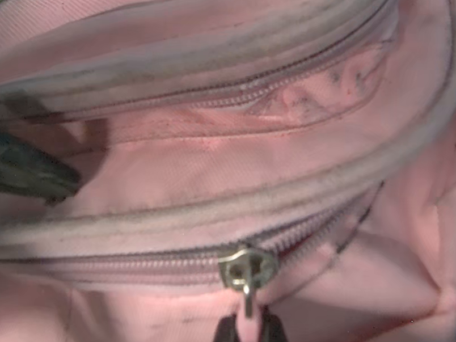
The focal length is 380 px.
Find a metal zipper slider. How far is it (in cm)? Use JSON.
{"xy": [249, 267], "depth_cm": 9.6}
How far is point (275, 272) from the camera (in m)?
0.10
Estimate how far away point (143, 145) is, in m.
0.13
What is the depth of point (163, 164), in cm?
11.9
